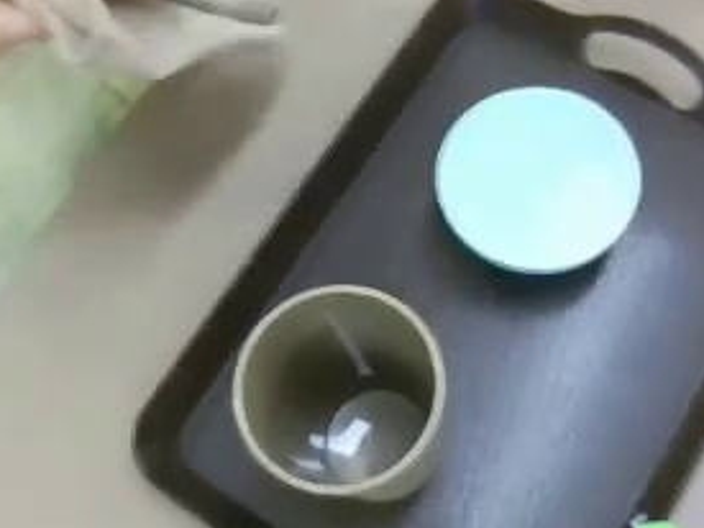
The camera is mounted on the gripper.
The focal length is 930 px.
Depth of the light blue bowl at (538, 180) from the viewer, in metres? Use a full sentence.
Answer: The light blue bowl at (538, 180) is at a depth of 0.511 metres.
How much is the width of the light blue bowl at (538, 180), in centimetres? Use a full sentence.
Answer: Measured across, the light blue bowl at (538, 180) comes to 11.6 centimetres.
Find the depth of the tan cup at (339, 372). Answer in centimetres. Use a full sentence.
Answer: Relative to the camera, the tan cup at (339, 372) sits at a depth of 47.5 centimetres.
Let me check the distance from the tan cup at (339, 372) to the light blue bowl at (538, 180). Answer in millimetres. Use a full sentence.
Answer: The real-world distance between the tan cup at (339, 372) and the light blue bowl at (538, 180) is approximately 157 millimetres.
